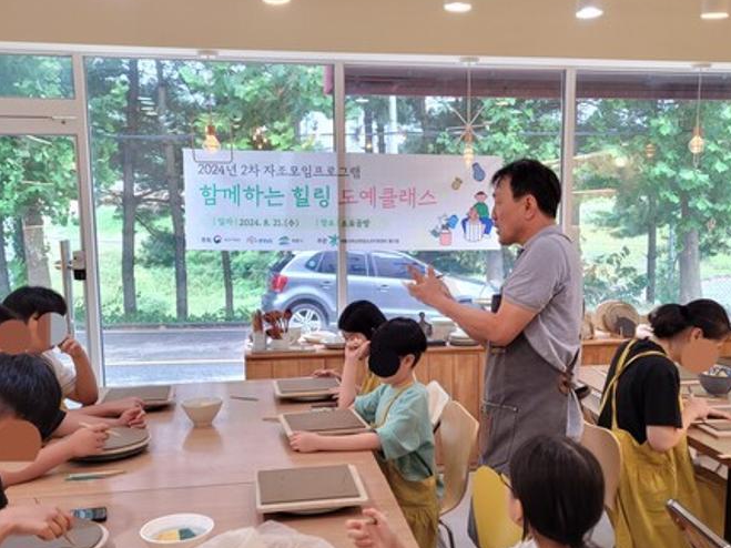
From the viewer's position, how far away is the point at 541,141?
14.2 ft

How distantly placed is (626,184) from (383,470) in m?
2.98

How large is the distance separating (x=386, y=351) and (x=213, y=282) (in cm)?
222

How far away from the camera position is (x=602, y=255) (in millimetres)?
4403

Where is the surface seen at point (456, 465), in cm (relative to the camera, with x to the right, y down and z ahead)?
(31, 64, 237)

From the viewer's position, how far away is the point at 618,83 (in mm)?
4333

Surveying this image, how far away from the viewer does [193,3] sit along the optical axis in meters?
3.74

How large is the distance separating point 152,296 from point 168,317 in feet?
0.48

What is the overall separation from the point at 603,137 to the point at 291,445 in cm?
315

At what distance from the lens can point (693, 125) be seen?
172 inches

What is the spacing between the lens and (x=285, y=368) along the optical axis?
3735 millimetres

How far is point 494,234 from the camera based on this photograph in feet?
14.0

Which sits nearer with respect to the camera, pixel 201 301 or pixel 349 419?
pixel 349 419

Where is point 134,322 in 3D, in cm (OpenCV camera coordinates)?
(-130, 28, 412)

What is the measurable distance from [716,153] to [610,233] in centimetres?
84

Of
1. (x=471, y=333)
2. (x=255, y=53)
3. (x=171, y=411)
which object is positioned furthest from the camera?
(x=255, y=53)

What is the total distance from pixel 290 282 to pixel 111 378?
115cm

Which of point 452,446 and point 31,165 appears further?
point 31,165

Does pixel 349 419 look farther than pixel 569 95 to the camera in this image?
No

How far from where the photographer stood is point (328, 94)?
13.6 ft

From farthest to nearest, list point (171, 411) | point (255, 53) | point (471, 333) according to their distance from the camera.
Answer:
1. point (255, 53)
2. point (171, 411)
3. point (471, 333)

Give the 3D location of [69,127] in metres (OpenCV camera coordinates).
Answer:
(-1.54, -0.76, 3.88)

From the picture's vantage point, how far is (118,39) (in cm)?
368
